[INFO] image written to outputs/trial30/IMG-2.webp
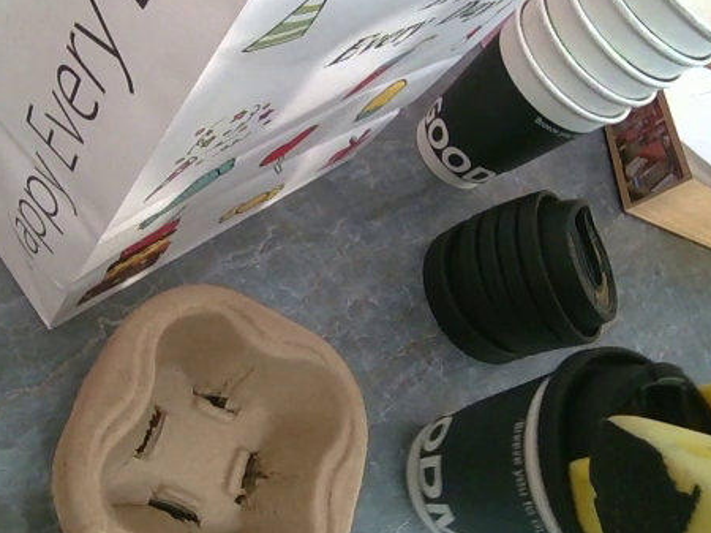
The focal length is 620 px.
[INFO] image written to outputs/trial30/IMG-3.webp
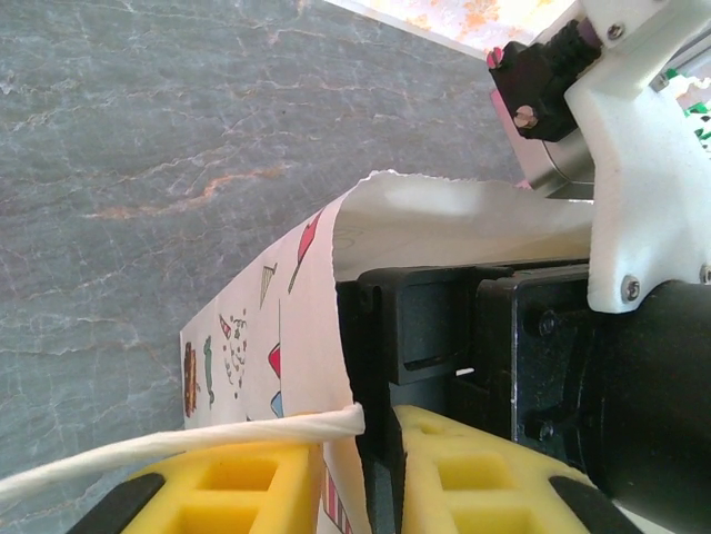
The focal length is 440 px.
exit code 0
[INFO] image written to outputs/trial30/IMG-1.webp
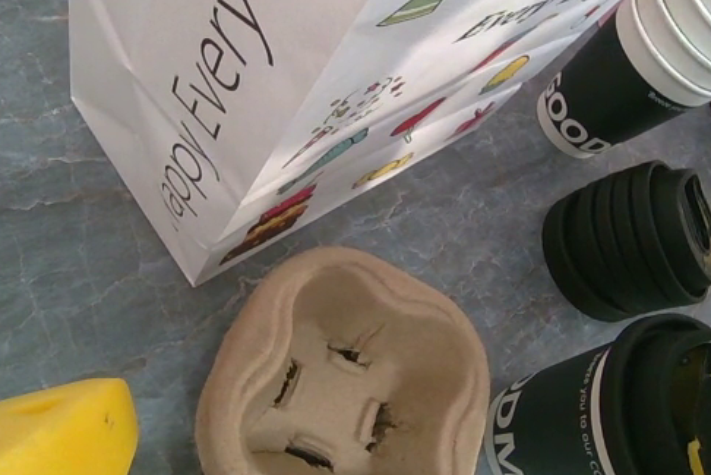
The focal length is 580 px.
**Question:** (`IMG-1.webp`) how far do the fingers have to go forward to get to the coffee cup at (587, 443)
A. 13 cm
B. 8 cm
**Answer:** B.

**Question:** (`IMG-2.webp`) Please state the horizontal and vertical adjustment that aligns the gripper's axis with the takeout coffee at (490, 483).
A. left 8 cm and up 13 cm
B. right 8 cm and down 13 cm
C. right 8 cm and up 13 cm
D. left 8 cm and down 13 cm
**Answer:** B.

